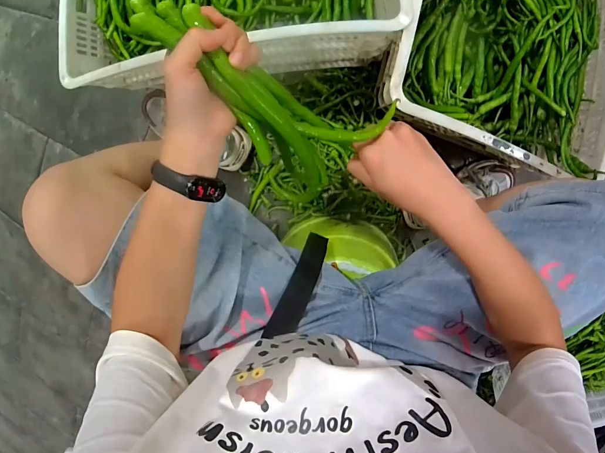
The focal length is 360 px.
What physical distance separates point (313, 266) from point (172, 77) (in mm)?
307

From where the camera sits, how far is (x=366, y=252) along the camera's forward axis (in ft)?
1.959

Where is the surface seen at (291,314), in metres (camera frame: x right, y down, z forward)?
(-0.012, 0.102, 0.412)

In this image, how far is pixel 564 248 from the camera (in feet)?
1.084

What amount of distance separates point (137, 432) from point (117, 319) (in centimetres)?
12.4

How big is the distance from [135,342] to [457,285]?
358 millimetres

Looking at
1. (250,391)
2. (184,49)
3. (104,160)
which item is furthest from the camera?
(104,160)

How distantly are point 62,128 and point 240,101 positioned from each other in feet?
2.591

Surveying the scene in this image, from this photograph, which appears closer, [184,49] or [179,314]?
[184,49]

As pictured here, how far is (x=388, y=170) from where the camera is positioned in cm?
32.0

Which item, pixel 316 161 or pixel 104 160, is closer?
pixel 316 161

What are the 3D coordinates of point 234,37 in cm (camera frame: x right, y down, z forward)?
(-5.2, -15.1, 25.5)

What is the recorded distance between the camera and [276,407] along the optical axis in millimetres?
261

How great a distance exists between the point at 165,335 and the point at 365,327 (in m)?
0.218

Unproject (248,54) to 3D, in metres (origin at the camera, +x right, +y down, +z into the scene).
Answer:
(-0.043, -0.144, 0.274)

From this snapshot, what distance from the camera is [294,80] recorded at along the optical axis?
69.2cm

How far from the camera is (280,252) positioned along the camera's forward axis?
46.9 centimetres

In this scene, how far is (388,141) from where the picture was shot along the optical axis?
0.319 metres

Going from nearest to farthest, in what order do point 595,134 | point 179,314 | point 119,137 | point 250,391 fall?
point 250,391
point 179,314
point 595,134
point 119,137

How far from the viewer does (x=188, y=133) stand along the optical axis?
276 mm

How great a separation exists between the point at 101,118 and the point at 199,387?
73.8 centimetres

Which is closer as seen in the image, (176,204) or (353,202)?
(176,204)

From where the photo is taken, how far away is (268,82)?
30.0 centimetres
